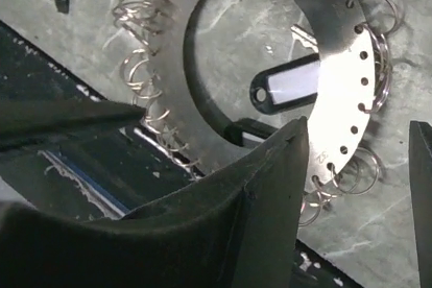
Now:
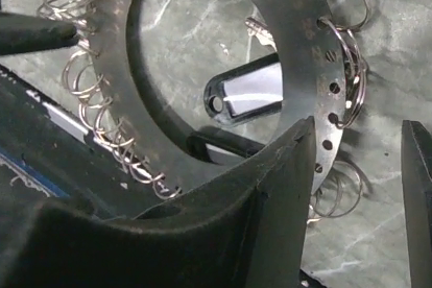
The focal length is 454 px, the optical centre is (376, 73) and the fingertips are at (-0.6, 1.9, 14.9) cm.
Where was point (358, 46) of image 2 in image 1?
[385, 49]
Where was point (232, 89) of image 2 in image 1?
[274, 82]
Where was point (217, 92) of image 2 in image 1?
[262, 84]
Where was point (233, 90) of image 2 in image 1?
[275, 83]
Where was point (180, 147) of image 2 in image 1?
[219, 134]
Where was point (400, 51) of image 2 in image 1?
[418, 55]
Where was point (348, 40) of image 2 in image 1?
[377, 44]
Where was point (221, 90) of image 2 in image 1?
[266, 83]
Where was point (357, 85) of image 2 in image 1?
[382, 81]
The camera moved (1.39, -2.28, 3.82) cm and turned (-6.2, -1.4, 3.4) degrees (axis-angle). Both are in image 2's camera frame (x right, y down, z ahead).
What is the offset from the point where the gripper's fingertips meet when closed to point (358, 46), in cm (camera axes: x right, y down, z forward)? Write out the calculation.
Match in image 1: (385, 49)
Lens distortion: small
With the camera's turn undone = (385, 49) rotated by (6.2, 1.4, -3.4) degrees = (393, -2)
Disparity in y = -2 - 46 = -48 px
Pixels from centre = -2 - 73 = -75 px
Depth = (focal length * move down - pixels from centre * move ahead) / disparity = (454 * (-2.28) - (-75) * 3.82) / (-48) = (-1035.12 - (-286.5)) / (-48) = -748.62 / (-48) = 15.6 cm
Right of the camera = (x - centre x) * depth / focal length = (358 - 376) * 15.6 / 454 = -0.6 cm
Down from the camera = (y - centre y) * depth / focal length = (46 - 73) * 15.6 / 454 = -0.9 cm
From the fingertips = (right, down, depth) - fingertips = (-0.6, -0.9, 15.6) - (-0.6, 1.9, 14.9) = (0.0, -2.8, 0.7) cm
Between the fingers? no
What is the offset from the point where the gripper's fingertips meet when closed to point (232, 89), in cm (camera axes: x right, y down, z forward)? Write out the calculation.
Match in image 1: (274, 82)
Lens distortion: small
With the camera's turn undone = (274, 82) rotated by (6.2, 1.4, -3.4) degrees = (285, 39)
Disparity in x = 285 - 232 = 53 px
Pixels from centre = 285 - 376 = -91 px
Depth = (focal length * move right - pixels from centre * move ahead) / disparity = (454 * 1.39 - (-91) * 3.82) / 53 = (631.06 - (-347.62)) / 53 = 978.68 / 53 = 18.5 cm
Right of the camera = (x - centre x) * depth / focal length = (232 - 376) * 18.5 / 454 = -5.9 cm
Down from the camera = (y - centre y) * depth / focal length = (89 - 73) * 18.5 / 454 = 0.7 cm
From the fingertips = (right, down, depth) - fingertips = (-5.9, 0.7, 18.5) - (-0.6, 1.9, 14.9) = (-5.3, -1.2, 3.6) cm
Between the fingers? no
